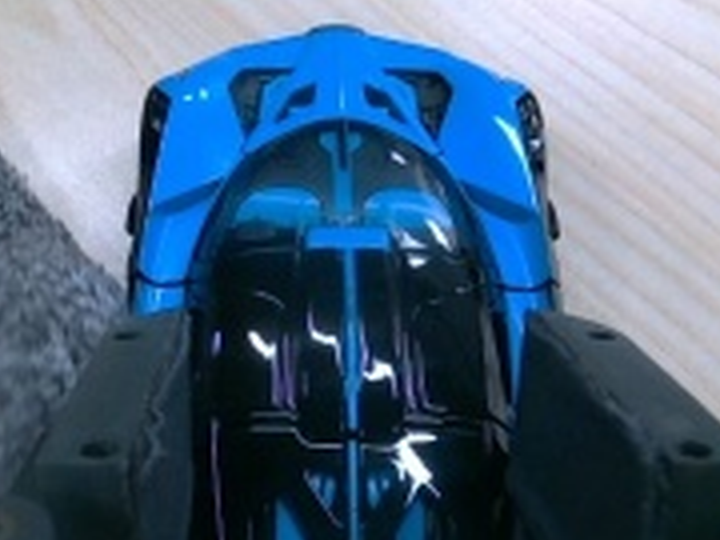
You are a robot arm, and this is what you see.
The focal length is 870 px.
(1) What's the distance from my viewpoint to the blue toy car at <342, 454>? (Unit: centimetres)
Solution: 9 cm
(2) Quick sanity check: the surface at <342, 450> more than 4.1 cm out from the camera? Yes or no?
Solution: Yes
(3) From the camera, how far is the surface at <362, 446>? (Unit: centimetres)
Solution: 9 cm
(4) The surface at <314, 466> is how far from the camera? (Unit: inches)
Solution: 3 in
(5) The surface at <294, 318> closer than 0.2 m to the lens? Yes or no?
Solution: Yes
